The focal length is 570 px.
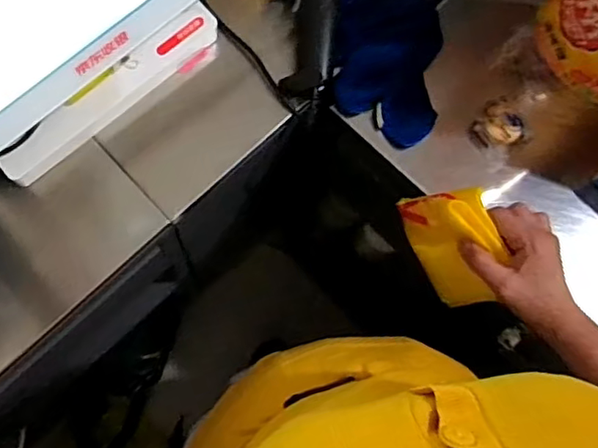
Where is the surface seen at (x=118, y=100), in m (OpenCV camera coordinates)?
(-0.180, -0.123, 0.546)

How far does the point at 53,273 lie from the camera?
747 millimetres

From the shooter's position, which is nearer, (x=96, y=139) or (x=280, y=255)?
(x=96, y=139)

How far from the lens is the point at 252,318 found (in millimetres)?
1292

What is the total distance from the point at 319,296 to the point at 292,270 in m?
0.08

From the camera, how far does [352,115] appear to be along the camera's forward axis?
587mm

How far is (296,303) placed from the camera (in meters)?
1.27

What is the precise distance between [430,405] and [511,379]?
0.151 ft

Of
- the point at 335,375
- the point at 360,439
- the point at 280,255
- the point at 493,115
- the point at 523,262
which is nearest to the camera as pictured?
the point at 360,439

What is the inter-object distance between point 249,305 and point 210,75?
78.6 cm

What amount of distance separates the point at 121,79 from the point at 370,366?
0.35 meters

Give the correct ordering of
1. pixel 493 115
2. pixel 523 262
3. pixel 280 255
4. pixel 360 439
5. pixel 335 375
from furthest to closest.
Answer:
pixel 280 255, pixel 493 115, pixel 523 262, pixel 335 375, pixel 360 439

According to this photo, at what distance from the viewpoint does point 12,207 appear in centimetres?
69.4

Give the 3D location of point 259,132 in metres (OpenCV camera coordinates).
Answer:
(-0.044, -0.099, 0.608)

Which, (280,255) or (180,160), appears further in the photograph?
(280,255)

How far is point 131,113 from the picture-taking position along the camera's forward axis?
1.843ft

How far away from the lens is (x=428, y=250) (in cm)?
57.1

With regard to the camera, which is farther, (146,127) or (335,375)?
(146,127)

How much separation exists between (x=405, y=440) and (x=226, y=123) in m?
0.41

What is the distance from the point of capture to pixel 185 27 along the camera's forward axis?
21.62 inches

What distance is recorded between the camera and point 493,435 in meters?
0.26

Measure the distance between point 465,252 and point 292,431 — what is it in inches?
12.19

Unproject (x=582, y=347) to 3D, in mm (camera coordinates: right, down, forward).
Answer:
(226, 99, 509)
